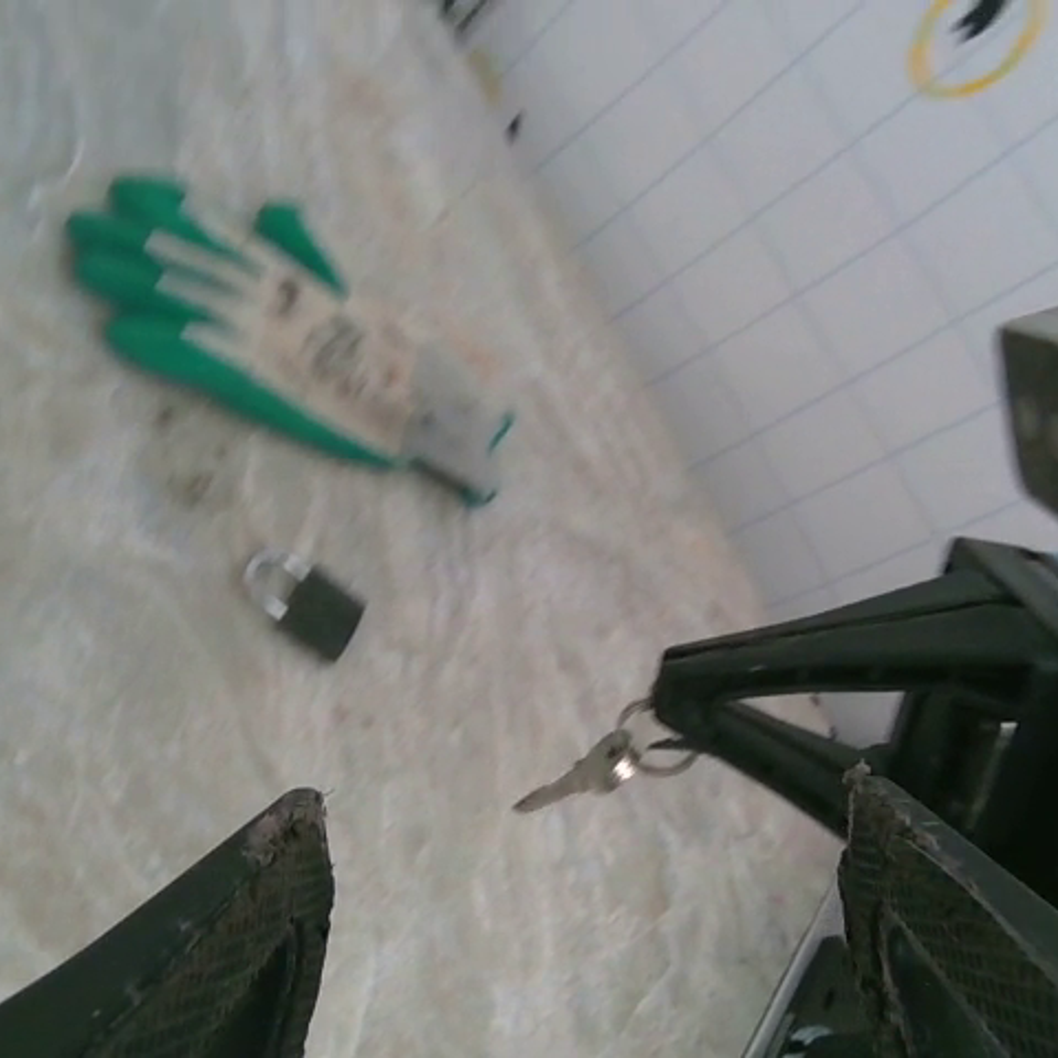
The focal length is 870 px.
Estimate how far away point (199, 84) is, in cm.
44.3
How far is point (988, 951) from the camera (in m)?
0.063
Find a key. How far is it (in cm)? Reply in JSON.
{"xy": [609, 765], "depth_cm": 21.0}
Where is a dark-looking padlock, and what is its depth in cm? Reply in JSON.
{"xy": [316, 611], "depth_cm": 34.9}
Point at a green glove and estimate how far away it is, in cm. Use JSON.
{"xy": [241, 314], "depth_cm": 37.1}
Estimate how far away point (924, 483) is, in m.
0.648
